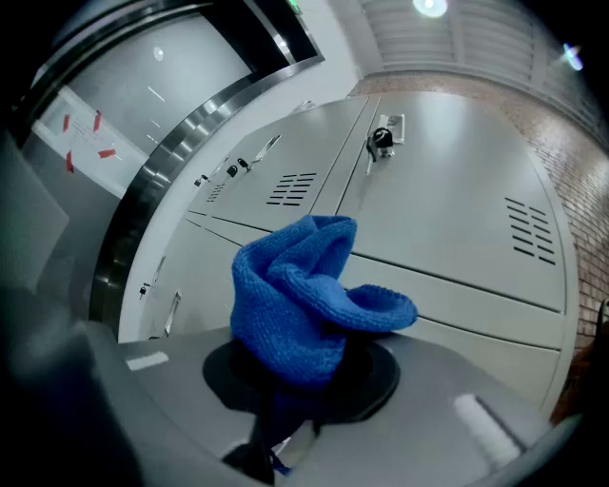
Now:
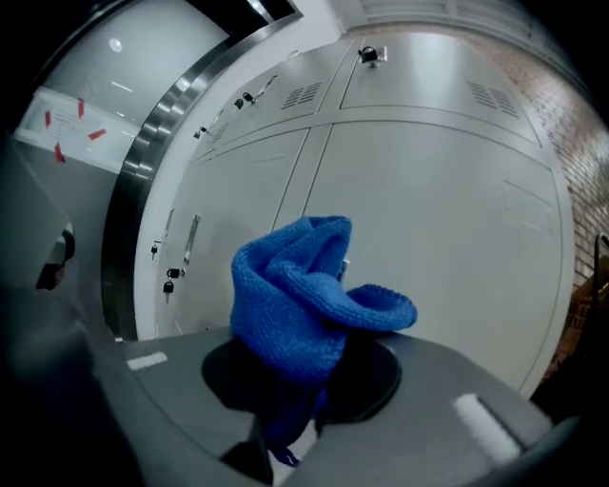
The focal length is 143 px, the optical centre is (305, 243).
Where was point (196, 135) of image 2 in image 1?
[197, 182]
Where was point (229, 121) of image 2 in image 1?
[224, 183]
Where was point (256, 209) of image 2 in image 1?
hidden
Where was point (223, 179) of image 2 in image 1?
[201, 272]
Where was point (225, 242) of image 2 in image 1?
hidden
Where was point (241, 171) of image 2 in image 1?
[214, 279]
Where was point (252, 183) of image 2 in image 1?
[221, 308]
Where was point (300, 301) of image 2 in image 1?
on the gripper
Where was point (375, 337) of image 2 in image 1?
on the gripper
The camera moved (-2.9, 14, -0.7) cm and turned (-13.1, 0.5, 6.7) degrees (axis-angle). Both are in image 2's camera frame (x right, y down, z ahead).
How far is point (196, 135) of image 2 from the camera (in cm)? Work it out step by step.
Same point in image 1: (197, 182)
Lens distortion: too large to triangulate
Estimated depth ≈ 38.8 cm
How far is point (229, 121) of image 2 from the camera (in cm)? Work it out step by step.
Same point in image 1: (224, 183)
Lens distortion: too large to triangulate
Estimated depth ≈ 31.5 cm
